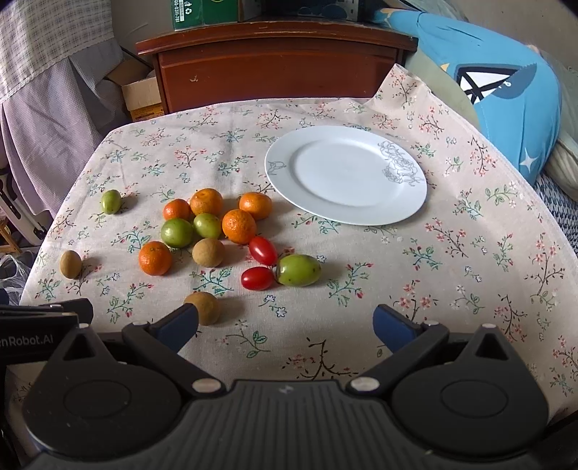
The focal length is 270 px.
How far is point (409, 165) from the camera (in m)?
0.327
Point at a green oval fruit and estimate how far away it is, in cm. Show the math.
Position in the image: (296, 270)
Opposite edges: (276, 270), (320, 270)
Span in the image = 320 - 276 = 44 px
True span ≈ 3.6 cm
Distance from the camera = focal length · true span / span in the image = 270 · 3.6 / 44 = 22.1 cm
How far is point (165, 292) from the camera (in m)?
0.222
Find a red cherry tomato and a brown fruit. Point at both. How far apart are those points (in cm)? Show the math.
Red cherry tomato: pixel (257, 278), depth ≈ 21.8 cm
Brown fruit: pixel (207, 306), depth ≈ 19.4 cm
Offset in the image plane ≈ 4.1 cm
Depth offset = 21.8 - 19.4 = 2.4 cm
Total distance = √(offset in the image plane² + depth offset²) = √(4.1² + 2.4²) = 4.8 cm
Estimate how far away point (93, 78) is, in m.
0.403
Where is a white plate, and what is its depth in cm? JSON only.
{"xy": [346, 175], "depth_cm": 32.2}
